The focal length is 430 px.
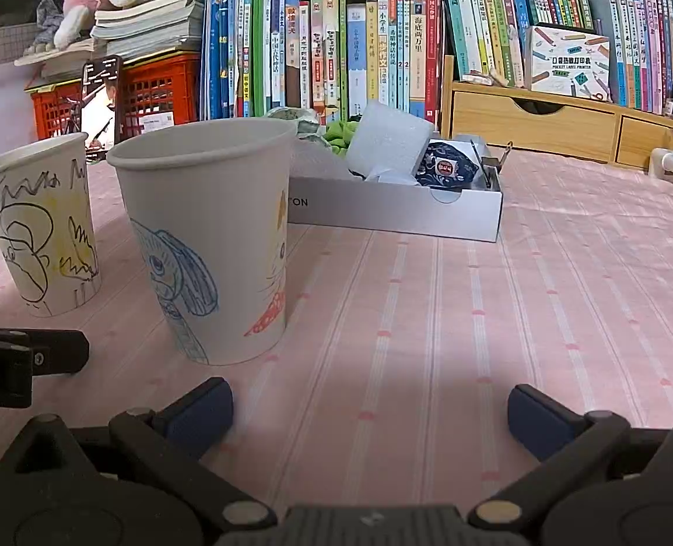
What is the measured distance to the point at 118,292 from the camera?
0.229 metres

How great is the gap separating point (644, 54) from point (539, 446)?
0.616 meters

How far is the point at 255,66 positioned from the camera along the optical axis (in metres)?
0.596

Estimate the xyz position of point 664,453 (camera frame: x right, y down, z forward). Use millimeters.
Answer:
(64, 36, 62)

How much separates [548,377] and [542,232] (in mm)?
159

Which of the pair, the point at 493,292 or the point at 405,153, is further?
the point at 405,153

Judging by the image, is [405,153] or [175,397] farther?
[405,153]

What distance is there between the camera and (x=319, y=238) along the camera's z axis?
11.10 inches

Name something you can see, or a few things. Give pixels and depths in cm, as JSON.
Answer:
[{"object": "black-drawing cup", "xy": [43, 227], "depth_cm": 18.6}, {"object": "grey box", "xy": [395, 207], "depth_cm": 28.0}, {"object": "blue-drawing cup", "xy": [209, 245], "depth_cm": 14.7}]

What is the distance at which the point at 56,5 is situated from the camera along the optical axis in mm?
616

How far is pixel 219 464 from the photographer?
131mm

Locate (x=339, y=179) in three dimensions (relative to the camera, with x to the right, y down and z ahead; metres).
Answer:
(0.001, -0.061, 0.281)

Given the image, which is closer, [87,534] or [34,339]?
[87,534]

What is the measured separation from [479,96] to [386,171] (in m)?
0.301

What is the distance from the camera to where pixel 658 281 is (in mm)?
223

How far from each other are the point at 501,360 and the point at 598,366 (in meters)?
0.046

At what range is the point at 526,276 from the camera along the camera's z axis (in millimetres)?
234

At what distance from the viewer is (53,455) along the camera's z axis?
2.83 inches
